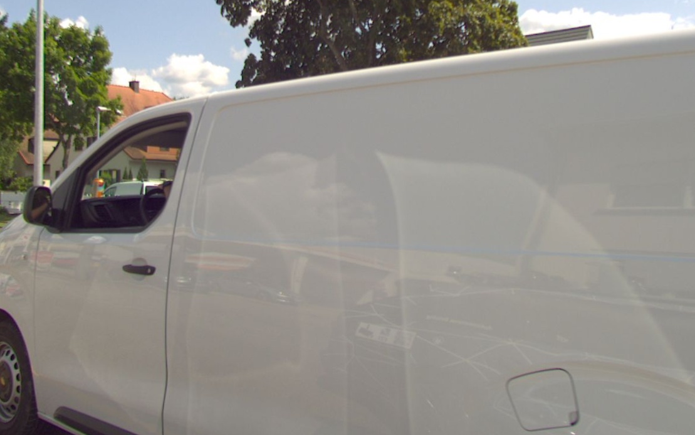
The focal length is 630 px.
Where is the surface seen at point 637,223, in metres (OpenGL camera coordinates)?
(0.68, -0.01, -1.56)

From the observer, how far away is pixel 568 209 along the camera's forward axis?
5.32 ft

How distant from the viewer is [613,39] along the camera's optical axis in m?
1.74

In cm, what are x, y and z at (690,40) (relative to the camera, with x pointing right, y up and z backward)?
(86, 44, -163)

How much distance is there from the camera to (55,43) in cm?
2829

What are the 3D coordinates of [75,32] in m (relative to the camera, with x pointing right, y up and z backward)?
(-12.82, 8.44, -27.80)

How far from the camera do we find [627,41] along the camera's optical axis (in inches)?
68.2

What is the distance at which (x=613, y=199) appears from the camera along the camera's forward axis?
5.29 feet

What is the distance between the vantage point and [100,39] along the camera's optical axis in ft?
95.7

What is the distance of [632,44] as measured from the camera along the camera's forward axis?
171 centimetres

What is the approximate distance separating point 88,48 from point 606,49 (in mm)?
30420

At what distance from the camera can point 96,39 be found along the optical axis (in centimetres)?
2910

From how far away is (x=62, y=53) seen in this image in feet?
91.9
